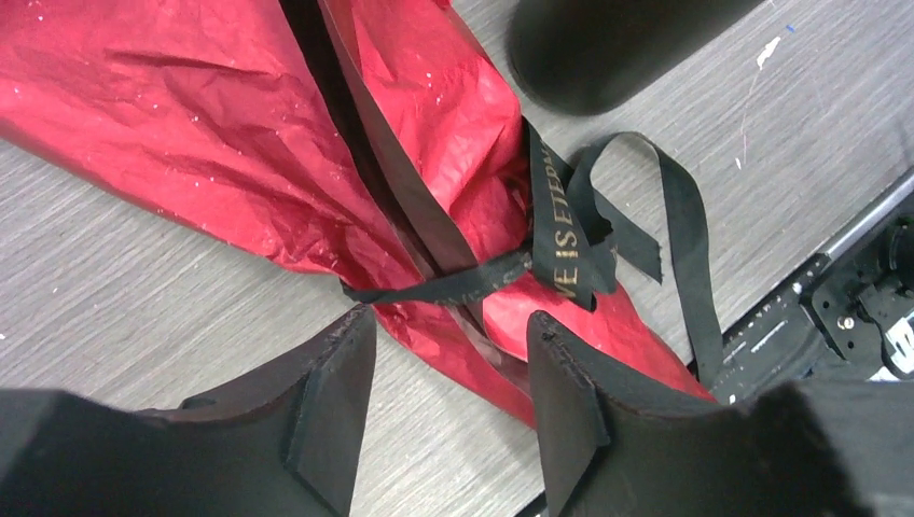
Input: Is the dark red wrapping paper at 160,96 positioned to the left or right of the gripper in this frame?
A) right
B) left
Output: B) left
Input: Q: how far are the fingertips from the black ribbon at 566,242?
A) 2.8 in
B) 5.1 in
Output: A) 2.8 in
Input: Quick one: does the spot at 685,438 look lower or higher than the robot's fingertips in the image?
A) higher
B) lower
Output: B) lower
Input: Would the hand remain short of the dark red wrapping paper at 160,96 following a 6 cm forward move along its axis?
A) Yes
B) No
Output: A) Yes
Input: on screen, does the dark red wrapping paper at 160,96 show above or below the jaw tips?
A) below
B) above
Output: B) above
